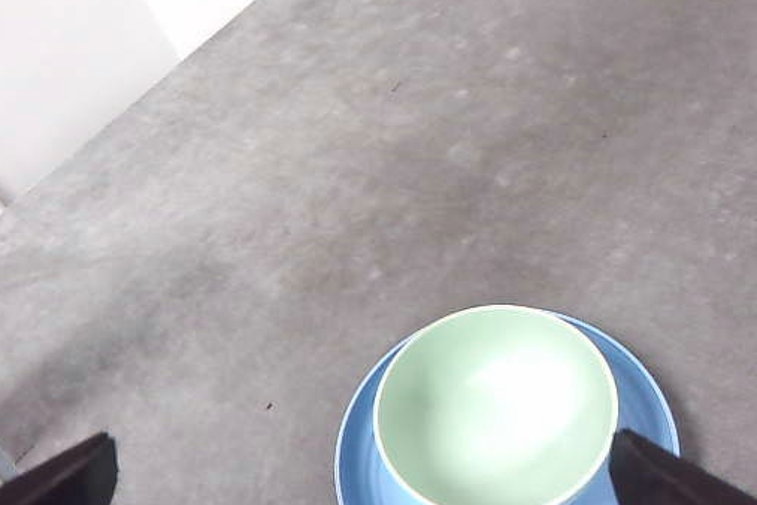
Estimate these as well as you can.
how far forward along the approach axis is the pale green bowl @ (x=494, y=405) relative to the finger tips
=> 272 mm
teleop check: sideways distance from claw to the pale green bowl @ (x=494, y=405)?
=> Right: 85 mm
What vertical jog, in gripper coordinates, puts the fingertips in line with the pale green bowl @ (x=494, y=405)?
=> Down: 154 mm
